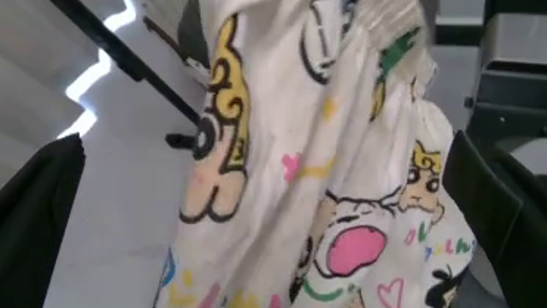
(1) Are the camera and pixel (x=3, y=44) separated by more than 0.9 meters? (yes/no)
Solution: Yes.
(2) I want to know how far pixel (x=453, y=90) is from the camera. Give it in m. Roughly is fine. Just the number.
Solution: 1.2
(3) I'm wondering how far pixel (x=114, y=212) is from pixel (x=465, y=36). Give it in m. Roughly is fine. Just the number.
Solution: 1.1
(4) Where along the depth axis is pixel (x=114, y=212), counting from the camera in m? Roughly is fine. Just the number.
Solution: 1.4
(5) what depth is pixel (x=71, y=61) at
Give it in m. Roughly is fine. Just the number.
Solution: 1.6
